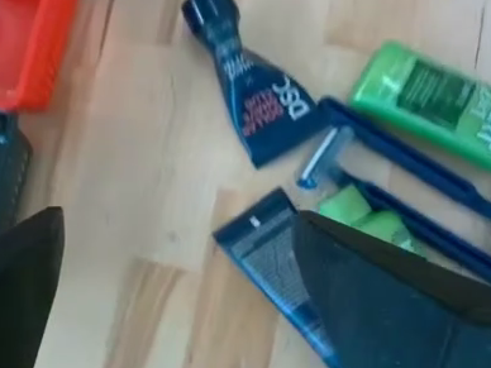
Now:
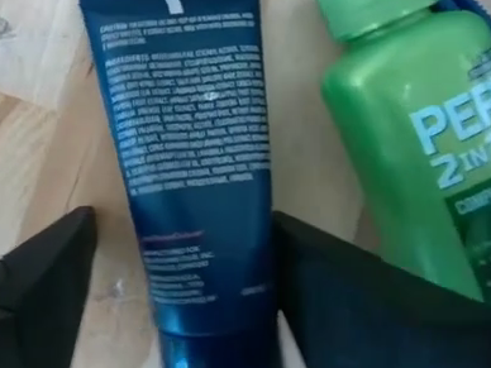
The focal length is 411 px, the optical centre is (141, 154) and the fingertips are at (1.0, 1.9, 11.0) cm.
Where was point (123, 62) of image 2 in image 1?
[249, 258]
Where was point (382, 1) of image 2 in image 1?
[347, 214]
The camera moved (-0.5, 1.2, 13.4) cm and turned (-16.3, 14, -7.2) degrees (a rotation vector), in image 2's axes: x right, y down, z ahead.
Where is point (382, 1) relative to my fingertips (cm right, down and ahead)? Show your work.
Same point in image 1: (347, 214)
Lens distortion: small
Corrected for the turn = (347, 214) rotated by (16.3, -14, 7.2) degrees = (231, 113)
Parallax in x = 231 - 382 = -151 px
Pixels from centre = 231 - 141 = 90 px
Depth = (focal length × move right - pixels from centre × move ahead) / parallax = (411 × (-0.5) - 90 × 13.4) / (-151) = (-205.5 - 1206) / (-151) = -1411.5 / (-151) = 9.3 cm
Right of the camera = (x - centre x) × depth / focal length = (382 - 141) × 9.3 / 411 = 5.5 cm
Down from the camera = (y - centre y) × depth / focal length = (1 - 154) × 9.3 / 411 = -3.5 cm
From the fingertips = (right, down, depth) - fingertips = (5.5, -3.5, 9.3) - (1.0, 1.9, 11.0) = (4.5, -5.4, -1.7) cm
Between the fingers? no
